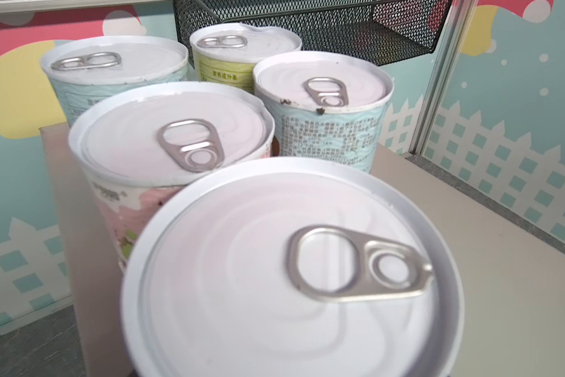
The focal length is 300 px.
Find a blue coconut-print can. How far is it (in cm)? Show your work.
Pixel: (325, 94)
Edge pixels: (255, 94), (382, 118)
Apparent span = sqrt((382 - 255)^2 + (118 - 94)^2) = 129 px
Real span: about 6.3 cm
Depth = focal length * real span / apparent span = 300 * 6.3 / 129 = 14.7 cm
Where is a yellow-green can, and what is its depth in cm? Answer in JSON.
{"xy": [229, 47], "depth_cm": 19.9}
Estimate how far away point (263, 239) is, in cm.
7.7
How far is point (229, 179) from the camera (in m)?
0.09
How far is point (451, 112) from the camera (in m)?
0.83
